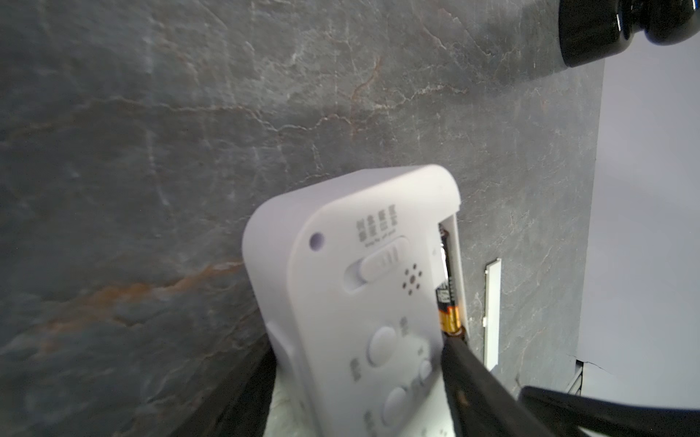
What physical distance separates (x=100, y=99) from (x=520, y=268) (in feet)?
1.077

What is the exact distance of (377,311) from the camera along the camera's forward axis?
0.228ft

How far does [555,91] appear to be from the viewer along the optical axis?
0.299m

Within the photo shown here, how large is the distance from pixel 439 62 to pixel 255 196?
14.1 centimetres

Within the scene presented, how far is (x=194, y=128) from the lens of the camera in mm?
82

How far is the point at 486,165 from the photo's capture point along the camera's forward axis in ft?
0.670

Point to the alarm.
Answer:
(360, 283)

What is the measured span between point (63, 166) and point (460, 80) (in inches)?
7.97

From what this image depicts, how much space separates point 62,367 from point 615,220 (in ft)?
2.261

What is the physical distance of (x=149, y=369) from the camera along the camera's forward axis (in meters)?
0.079

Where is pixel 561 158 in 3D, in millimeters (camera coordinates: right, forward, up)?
(280, 330, 71)

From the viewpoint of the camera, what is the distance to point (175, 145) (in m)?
0.079

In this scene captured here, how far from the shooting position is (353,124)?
0.121 meters

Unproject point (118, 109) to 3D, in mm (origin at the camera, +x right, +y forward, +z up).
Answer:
(-68, 71, 29)

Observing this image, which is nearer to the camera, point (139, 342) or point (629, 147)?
point (139, 342)

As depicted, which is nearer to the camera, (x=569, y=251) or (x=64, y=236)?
(x=64, y=236)

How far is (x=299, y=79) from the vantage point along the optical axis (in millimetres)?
103

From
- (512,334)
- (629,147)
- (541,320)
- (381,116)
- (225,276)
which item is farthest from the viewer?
(629,147)
